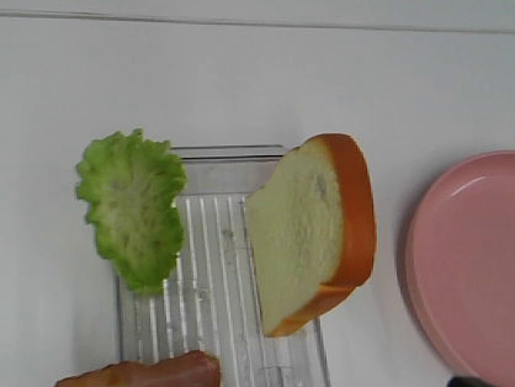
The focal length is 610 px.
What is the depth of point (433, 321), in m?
0.438
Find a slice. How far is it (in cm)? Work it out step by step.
Location: (311, 219)
Opposite edges: (299, 146), (325, 311)
Apparent size = sqrt((325 - 299)^2 + (311 - 146)^2) = 167 px
Real size: about 10.2 cm
Depth = focal length * real size / apparent size = 610 * 10.2 / 167 = 37.3 cm
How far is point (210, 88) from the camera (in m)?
0.503
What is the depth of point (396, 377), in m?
0.450
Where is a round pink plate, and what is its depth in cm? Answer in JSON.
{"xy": [499, 236], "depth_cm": 49.5}
